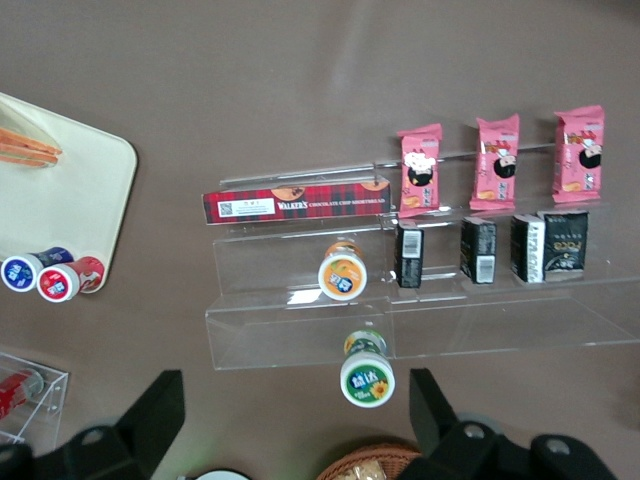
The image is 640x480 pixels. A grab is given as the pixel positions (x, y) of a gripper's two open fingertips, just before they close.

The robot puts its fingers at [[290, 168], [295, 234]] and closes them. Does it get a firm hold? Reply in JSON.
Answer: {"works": true}

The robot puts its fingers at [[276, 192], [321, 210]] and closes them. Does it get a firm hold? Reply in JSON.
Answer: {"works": false, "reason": "too_narrow"}

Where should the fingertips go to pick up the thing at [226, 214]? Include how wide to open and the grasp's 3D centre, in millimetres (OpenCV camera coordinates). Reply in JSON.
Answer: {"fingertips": [[297, 177], [300, 225]], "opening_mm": 64, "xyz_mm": [-34, -52, 515]}

